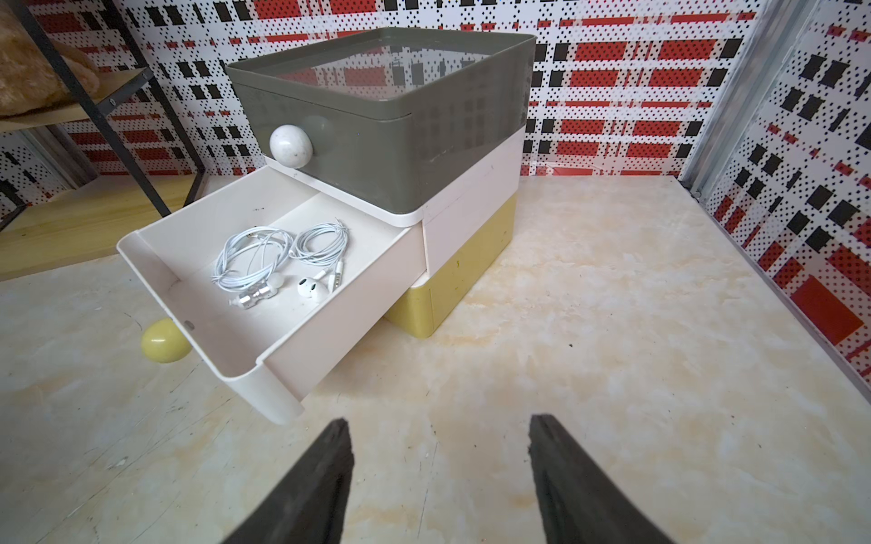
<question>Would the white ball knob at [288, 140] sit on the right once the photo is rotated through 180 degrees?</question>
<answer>yes</answer>
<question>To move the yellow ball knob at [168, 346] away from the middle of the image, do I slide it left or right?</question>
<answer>left</answer>
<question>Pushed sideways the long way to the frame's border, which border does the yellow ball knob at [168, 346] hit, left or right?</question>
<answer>right</answer>
